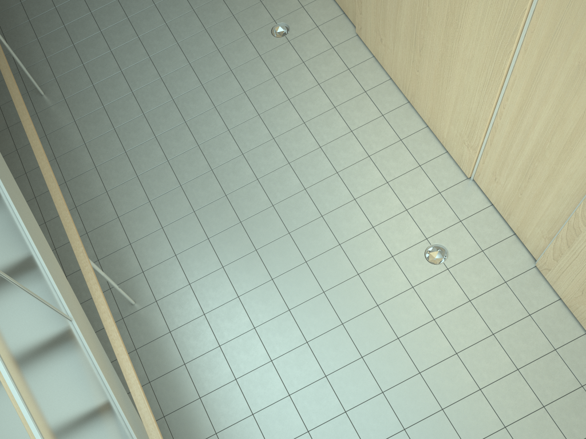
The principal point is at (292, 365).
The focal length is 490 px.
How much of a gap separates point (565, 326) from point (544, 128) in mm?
1437

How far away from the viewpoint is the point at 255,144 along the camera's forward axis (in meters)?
4.53

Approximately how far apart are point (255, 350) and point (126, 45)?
12.2 feet

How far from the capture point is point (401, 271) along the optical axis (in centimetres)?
399

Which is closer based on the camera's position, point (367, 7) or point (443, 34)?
point (443, 34)

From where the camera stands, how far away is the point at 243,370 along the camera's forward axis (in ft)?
12.8

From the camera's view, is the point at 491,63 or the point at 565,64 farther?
the point at 491,63

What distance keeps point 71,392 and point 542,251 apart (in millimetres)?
3446

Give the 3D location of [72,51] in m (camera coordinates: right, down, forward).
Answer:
(-2.33, -3.32, 5.15)

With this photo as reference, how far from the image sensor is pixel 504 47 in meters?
3.04

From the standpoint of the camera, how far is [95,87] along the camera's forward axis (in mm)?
4972

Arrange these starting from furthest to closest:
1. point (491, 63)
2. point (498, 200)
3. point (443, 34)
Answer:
point (498, 200), point (443, 34), point (491, 63)

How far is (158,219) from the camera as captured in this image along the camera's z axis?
14.5 feet

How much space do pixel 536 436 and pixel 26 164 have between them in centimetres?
521

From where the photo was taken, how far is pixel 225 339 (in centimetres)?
401

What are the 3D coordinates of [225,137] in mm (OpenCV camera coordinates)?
(-635, -2151, 4595)

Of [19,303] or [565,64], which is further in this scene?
[565,64]

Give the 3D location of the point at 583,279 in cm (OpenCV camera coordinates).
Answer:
(204, -60, 341)

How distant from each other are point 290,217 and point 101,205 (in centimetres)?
180

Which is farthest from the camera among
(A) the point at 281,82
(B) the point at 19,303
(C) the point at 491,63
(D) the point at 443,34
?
(A) the point at 281,82

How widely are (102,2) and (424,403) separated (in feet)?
18.0

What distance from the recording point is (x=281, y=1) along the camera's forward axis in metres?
5.00

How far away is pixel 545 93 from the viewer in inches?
116
